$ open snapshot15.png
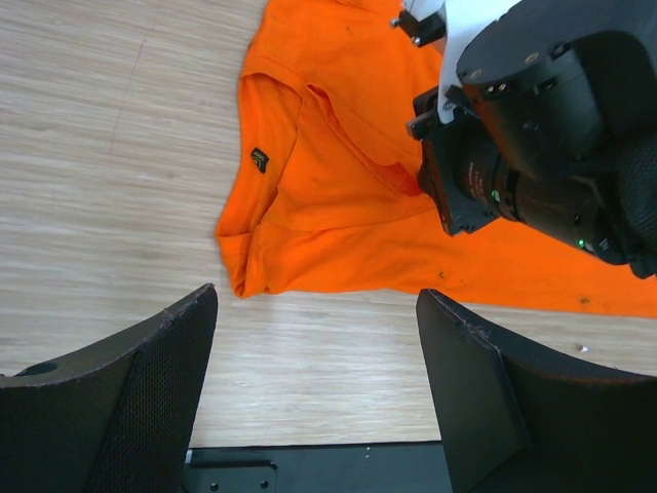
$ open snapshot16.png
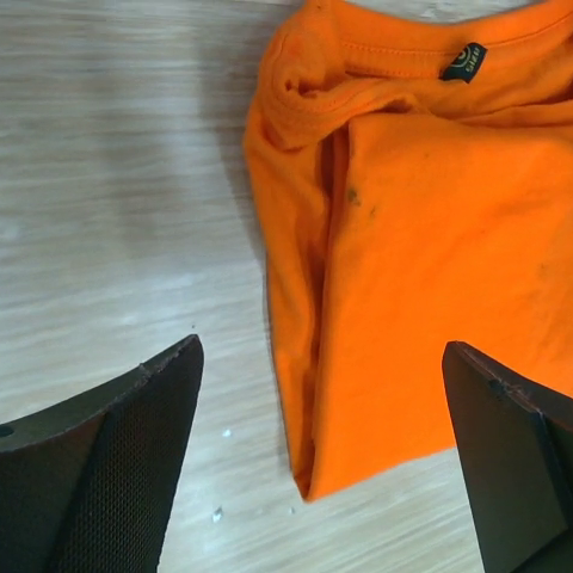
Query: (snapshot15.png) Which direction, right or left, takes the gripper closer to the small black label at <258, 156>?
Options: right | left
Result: left
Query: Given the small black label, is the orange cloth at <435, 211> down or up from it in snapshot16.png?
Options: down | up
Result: down
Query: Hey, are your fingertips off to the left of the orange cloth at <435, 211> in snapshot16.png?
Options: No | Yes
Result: Yes
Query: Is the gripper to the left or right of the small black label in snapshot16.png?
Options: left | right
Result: left
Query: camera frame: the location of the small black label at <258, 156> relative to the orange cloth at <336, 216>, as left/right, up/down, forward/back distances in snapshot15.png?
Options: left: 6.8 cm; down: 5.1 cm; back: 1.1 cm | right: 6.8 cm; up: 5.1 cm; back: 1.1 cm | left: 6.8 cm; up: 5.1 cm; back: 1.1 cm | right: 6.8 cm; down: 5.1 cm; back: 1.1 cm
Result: left: 6.8 cm; up: 5.1 cm; back: 1.1 cm
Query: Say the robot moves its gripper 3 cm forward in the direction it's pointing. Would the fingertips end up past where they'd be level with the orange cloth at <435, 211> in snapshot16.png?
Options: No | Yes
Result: No
